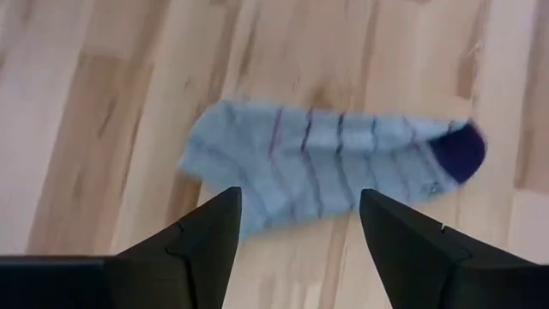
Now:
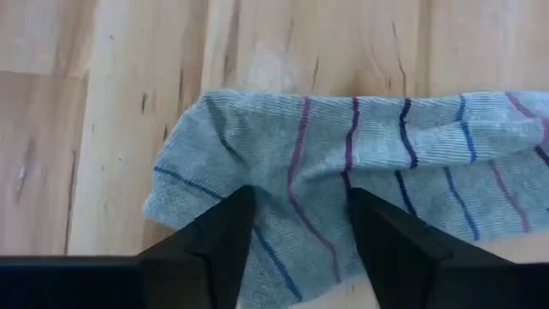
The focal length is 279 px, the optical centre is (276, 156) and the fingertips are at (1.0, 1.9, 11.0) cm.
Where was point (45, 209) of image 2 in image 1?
[116, 144]
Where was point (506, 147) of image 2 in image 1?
[393, 143]
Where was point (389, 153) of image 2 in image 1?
[328, 141]
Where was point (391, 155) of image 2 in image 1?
[329, 142]
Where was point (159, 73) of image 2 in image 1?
[200, 69]
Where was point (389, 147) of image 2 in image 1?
[328, 138]
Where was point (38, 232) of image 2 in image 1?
[109, 158]
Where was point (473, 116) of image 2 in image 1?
[379, 127]
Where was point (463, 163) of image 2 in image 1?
[370, 150]
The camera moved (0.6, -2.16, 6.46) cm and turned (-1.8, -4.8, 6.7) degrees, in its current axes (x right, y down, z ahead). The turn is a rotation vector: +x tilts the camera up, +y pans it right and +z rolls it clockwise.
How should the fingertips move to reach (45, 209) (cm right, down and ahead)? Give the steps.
Match in image 1: (116, 144)
Lens distortion: small
With the camera's turn undone = (116, 144) rotated by (1.8, 4.8, -6.7) degrees = (145, 153)
Parallax in x = 145 - 45 = 100 px
Pixels from centre = 145 - 276 = -131 px
Depth = (focal length · move right - pixels from centre · move ahead) / parallax = (279 · 0.6 - (-131) · 6.46) / 100 = (167.4 - (-846.26)) / 100 = 1013.66 / 100 = 10.1 cm
Right of the camera = (x - centre x) · depth / focal length = (45 - 276) · 10.1 / 279 = -8.4 cm
Down from the camera = (y - centre y) · depth / focal length = (209 - 156) · 10.1 / 279 = 1.9 cm
Offset = (right, down, depth) - fingertips = (-8.4, 1.9, 10.1) - (1.0, 1.9, 11.0) = (-9.4, 0.0, -0.9) cm
Between the fingers? no
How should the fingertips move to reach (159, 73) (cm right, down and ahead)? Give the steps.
Match in image 1: (200, 69)
Lens distortion: small
With the camera's turn undone = (200, 69) rotated by (1.8, 4.8, -6.7) degrees = (214, 69)
Parallax in x = 214 - 159 = 55 px
Pixels from centre = 214 - 276 = -62 px
Depth = (focal length · move right - pixels from centre · move ahead) / parallax = (279 · 0.6 - (-62) · 6.46) / 55 = (167.4 - (-400.52)) / 55 = 567.92 / 55 = 10.3 cm
Right of the camera = (x - centre x) · depth / focal length = (159 - 276) · 10.3 / 279 = -4.3 cm
Down from the camera = (y - centre y) · depth / focal length = (73 - 156) · 10.3 / 279 = -3.1 cm
Offset = (right, down, depth) - fingertips = (-4.3, -3.1, 10.3) - (1.0, 1.9, 11.0) = (-5.3, -5.0, -0.7) cm
Between the fingers? no
